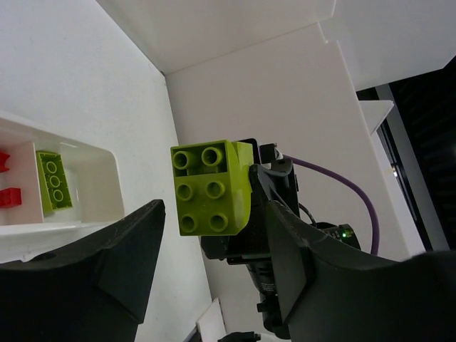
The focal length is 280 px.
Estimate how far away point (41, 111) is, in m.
0.341
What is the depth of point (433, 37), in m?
1.054
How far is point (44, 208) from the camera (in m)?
0.283
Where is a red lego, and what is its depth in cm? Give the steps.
Location: (13, 196)
Opposite edges: (11, 187), (11, 207)
Size in pixels = 207 - 187 = 20 px
Physical size ≈ 1.8 cm
Distance from the camera = focal length × physical size / size in pixels = 280 × 1.8 / 20 = 25.2 cm
